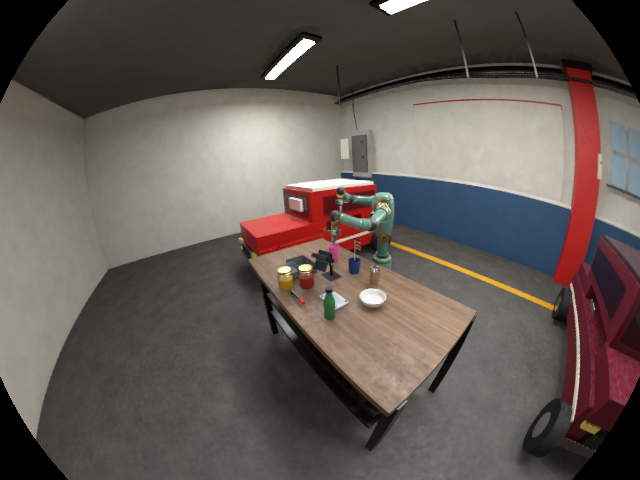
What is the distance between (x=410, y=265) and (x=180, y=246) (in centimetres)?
533.5

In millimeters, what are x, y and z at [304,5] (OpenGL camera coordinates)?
(-204, 3085, -1491)

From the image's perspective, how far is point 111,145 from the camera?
284.8cm

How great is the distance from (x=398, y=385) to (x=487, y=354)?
5.428 feet

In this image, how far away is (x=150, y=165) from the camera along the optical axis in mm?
3656

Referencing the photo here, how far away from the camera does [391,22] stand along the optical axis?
178.7cm

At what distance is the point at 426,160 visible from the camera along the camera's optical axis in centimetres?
418.3

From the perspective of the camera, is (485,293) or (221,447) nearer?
(221,447)

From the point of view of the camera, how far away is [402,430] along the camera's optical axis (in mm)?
969

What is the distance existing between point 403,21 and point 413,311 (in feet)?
12.40

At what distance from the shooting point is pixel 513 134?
2316 millimetres

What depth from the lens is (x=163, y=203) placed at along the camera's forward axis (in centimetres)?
411.3

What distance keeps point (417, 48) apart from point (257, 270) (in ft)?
14.85

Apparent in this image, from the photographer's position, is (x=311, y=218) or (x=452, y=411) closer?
(x=452, y=411)

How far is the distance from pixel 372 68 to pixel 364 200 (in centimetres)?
416.3

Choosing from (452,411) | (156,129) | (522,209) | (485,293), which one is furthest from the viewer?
(156,129)

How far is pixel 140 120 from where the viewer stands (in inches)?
122.85

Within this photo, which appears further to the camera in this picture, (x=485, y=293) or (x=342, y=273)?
(x=485, y=293)

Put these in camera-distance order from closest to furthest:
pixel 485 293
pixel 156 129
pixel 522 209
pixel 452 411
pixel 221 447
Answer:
pixel 221 447
pixel 452 411
pixel 485 293
pixel 522 209
pixel 156 129

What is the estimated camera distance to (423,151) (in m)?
4.17

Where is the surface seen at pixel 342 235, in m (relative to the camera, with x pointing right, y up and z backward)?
(0.355, 0.071, -3.289)

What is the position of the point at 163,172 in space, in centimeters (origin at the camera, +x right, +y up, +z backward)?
(-379.4, 163.6, -390.7)

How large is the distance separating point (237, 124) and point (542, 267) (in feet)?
24.98
